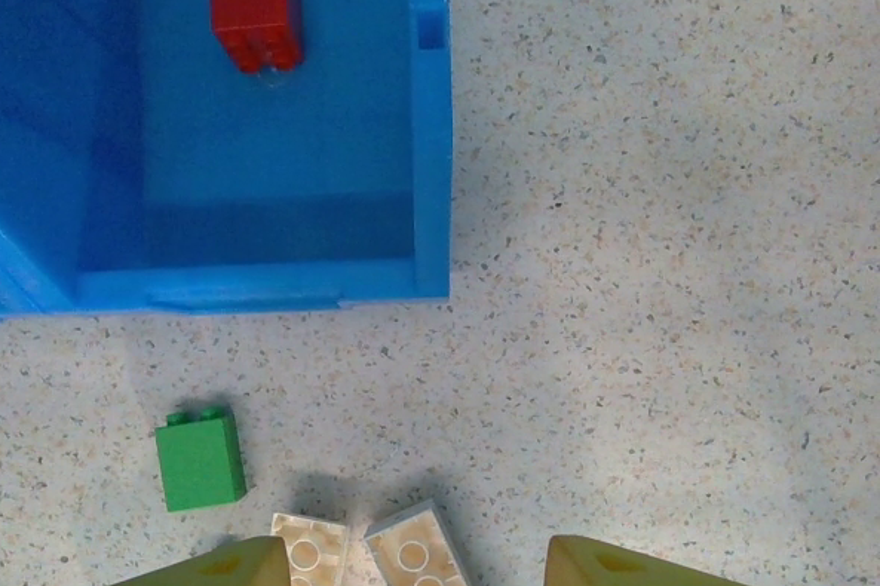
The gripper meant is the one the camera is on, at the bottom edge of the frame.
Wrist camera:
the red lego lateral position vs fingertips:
Left by 6.4 cm
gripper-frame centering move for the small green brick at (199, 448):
Left by 9.3 cm, down by 7.9 cm
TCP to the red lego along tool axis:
19.7 cm
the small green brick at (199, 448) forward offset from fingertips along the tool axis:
14.0 cm
